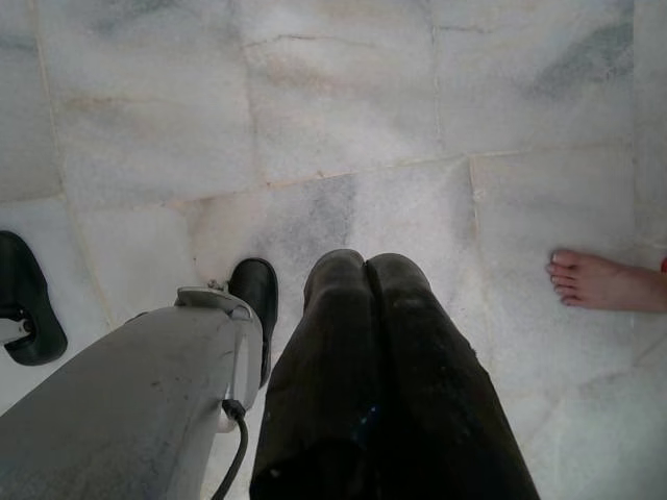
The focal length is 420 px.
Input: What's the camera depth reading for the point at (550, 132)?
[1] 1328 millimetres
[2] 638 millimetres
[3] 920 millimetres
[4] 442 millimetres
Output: 2
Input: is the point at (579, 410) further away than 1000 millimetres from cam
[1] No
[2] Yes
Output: 1
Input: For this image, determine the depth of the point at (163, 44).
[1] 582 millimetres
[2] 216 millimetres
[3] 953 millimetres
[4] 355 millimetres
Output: 1
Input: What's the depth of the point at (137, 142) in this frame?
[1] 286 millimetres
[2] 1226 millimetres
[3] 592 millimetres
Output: 3
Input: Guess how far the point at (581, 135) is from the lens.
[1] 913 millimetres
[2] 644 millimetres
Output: 2
